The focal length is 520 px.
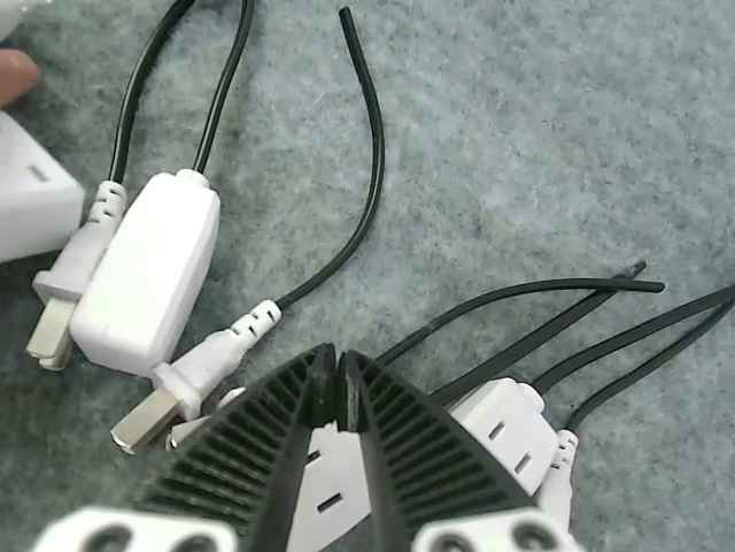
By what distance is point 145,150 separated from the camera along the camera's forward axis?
6.47 inches

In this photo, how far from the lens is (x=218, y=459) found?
0.089 metres

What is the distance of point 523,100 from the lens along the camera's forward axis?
0.216 m

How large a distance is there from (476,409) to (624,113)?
159 millimetres

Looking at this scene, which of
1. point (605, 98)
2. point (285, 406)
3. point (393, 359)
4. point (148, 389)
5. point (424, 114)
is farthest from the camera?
point (605, 98)

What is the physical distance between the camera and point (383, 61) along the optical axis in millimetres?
202

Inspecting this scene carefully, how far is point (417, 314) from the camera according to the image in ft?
0.573

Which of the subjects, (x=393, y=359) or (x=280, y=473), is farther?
(x=393, y=359)

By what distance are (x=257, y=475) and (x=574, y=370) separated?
5.26 inches

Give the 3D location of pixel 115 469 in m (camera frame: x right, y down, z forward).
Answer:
(-0.069, 0.051, 0.137)

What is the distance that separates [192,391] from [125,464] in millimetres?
32

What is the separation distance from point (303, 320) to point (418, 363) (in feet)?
0.132

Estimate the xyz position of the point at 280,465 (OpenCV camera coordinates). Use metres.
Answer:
(-0.017, 0.033, 0.090)

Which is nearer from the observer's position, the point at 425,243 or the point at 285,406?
the point at 285,406

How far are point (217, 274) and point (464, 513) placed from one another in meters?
0.107

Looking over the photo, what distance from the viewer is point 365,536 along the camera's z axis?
0.151m

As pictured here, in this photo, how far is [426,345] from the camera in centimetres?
17.3

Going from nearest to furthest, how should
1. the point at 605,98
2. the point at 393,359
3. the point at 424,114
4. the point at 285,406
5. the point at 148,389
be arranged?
1. the point at 285,406
2. the point at 148,389
3. the point at 393,359
4. the point at 424,114
5. the point at 605,98

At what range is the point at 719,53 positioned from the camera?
0.265 metres

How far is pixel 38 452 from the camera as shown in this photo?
0.133 m

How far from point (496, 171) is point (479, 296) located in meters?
0.053

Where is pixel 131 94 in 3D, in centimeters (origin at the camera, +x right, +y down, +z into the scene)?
(-7.9, -5.8, 16.6)

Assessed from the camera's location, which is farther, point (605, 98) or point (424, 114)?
point (605, 98)
